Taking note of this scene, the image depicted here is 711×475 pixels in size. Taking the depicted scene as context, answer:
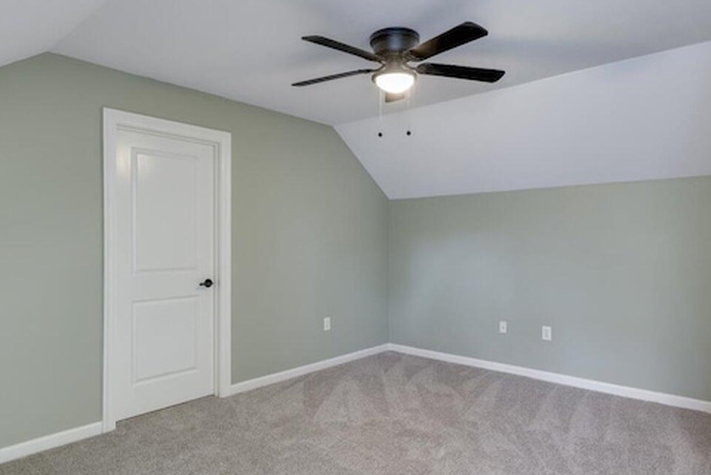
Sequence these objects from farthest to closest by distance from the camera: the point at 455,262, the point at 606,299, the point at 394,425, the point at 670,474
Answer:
the point at 455,262 > the point at 606,299 > the point at 394,425 > the point at 670,474

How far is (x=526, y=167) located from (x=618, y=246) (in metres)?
0.97

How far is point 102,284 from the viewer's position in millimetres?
2936

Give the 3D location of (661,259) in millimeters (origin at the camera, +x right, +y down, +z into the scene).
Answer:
(2328, 179, 3651)

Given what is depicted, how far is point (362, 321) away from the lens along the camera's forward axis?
494 centimetres

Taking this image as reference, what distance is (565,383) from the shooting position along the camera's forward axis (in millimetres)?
4032

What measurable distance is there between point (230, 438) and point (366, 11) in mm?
2554

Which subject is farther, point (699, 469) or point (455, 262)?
point (455, 262)

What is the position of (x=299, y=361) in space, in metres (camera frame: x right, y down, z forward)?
(-0.52, 1.16, 4.24)

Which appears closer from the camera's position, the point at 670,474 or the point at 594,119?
the point at 670,474

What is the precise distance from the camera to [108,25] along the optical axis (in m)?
2.45

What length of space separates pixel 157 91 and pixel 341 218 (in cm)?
208

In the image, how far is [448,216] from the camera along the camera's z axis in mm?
4847

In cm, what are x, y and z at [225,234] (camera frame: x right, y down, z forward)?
(-103, -2, 365)

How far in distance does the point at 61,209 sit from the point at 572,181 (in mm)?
3846

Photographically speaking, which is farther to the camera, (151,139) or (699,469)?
(151,139)

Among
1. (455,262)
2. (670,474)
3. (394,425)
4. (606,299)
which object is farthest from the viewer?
(455,262)

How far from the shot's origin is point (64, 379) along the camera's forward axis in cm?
275

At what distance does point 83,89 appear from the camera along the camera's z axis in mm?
2893

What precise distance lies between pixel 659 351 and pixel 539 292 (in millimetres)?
992

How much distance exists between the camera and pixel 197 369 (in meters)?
3.53

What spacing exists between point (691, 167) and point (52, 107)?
4282 millimetres

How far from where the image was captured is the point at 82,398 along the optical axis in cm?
282
